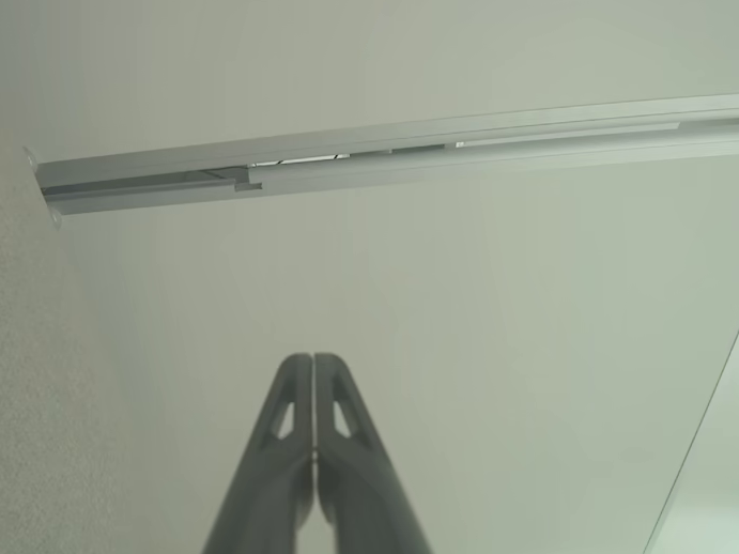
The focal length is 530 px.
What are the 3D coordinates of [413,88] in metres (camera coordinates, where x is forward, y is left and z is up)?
(0.534, -0.041, 0.185)

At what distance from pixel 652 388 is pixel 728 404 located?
0.408 ft

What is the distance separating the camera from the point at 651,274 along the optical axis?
2.071 ft

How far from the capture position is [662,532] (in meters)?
0.961

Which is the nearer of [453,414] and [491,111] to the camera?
[491,111]

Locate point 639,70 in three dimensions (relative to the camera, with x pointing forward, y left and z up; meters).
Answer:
(0.519, -0.249, 0.193)

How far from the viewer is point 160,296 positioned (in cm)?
60.1

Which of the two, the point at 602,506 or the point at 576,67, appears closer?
the point at 576,67

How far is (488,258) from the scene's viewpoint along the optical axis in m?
0.627

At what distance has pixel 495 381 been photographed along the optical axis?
734 mm

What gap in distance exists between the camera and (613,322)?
65.9 cm

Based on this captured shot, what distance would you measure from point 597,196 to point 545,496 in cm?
53.9

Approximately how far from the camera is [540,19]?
1.609 feet

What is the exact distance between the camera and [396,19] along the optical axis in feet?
1.627

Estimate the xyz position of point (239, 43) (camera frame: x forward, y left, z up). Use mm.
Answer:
(485, 122, 216)

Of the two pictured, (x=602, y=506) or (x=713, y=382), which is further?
(x=602, y=506)

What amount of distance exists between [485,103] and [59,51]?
1.377ft

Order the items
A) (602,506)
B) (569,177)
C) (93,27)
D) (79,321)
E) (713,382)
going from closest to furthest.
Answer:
(79,321)
(93,27)
(569,177)
(713,382)
(602,506)

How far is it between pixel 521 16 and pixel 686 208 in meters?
0.278

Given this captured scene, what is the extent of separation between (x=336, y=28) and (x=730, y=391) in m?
0.688

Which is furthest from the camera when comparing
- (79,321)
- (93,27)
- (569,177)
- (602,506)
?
(602,506)

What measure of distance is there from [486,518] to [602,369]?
36.5 centimetres

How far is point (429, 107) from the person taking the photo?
1.802ft
